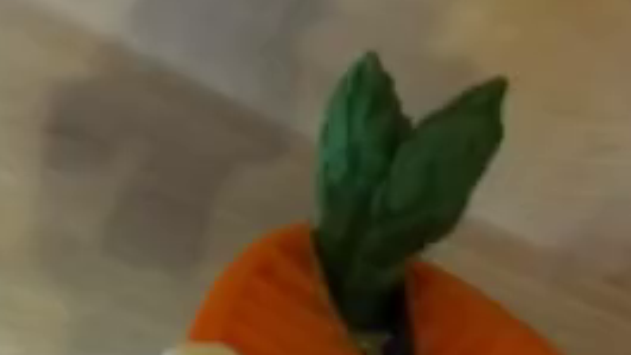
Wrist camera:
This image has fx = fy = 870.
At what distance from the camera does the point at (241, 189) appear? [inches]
Around 9.2 in.
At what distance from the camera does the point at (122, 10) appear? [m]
Around 0.208 m.
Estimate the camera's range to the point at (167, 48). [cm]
Around 21.4 cm.
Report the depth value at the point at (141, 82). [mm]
Around 215 mm.
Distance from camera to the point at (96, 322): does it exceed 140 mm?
Yes.
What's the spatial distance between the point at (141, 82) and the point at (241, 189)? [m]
Around 0.040 m.
